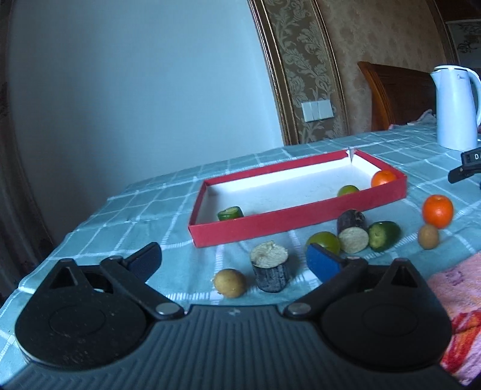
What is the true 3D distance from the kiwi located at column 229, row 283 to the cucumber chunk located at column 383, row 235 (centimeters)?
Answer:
About 15.2 cm apart.
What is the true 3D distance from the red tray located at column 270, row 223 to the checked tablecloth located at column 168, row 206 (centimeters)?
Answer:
About 25.6 cm apart.
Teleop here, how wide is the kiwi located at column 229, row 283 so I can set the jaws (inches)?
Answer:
It's about 1.1 in across.
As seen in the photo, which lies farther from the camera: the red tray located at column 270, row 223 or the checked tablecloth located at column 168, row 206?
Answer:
The checked tablecloth is the more distant one.
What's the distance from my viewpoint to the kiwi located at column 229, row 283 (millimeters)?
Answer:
Estimated at 178 mm.
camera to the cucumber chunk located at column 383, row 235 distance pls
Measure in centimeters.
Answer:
17.9 cm.
